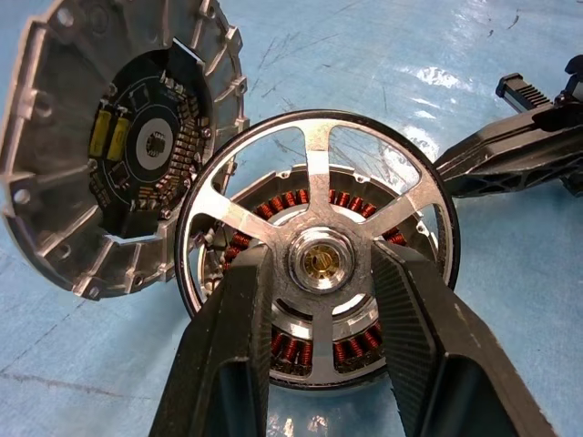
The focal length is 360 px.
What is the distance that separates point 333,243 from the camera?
0.10 m

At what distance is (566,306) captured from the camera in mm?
171

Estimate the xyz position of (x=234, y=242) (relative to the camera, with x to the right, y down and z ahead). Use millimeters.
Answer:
(-21, 8, 135)

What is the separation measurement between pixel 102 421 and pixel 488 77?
0.32 meters

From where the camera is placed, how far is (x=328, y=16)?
0.31m

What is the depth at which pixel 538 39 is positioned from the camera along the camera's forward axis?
0.30 meters

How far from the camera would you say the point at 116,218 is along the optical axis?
3.98 inches

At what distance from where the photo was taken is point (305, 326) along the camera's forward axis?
110 millimetres

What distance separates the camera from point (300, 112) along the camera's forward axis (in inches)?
4.34

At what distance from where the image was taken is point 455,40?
294 mm

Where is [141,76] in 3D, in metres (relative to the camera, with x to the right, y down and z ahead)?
(-0.040, -0.039, 0.094)

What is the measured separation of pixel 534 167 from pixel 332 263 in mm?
115

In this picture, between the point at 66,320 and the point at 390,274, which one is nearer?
the point at 390,274

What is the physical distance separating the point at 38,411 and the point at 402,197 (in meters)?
0.16

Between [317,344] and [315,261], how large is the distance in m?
0.03

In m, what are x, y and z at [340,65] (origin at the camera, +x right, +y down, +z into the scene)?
(0.039, -0.121, 0.271)

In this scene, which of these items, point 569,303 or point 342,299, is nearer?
point 342,299

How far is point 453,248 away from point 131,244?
9.8 centimetres

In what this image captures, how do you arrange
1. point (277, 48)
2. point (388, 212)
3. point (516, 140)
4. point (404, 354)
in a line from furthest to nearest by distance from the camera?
point (277, 48) → point (516, 140) → point (388, 212) → point (404, 354)

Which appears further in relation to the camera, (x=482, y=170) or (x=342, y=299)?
(x=482, y=170)

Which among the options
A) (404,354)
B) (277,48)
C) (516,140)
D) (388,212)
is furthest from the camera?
(277,48)

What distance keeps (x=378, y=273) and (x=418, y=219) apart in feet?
0.10

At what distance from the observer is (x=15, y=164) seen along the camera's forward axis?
2.70 inches
